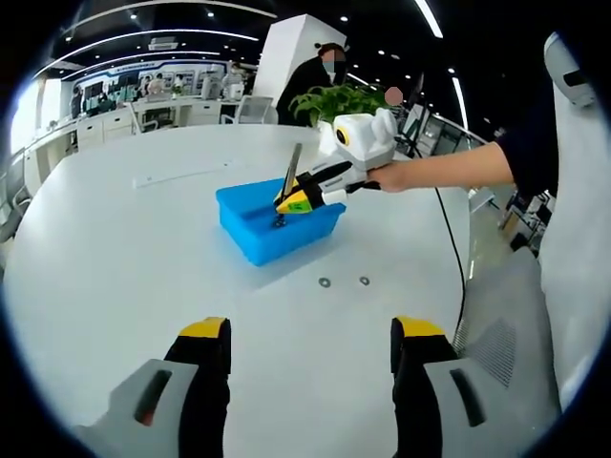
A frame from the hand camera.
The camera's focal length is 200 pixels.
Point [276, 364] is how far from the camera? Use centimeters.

~15.4 centimeters

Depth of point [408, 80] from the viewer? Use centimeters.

~348.0 centimeters

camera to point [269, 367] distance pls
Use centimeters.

~15.0 centimeters

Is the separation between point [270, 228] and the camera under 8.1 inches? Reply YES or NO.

NO

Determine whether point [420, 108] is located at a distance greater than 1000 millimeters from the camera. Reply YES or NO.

YES

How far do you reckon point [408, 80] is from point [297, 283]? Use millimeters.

~5485 millimeters

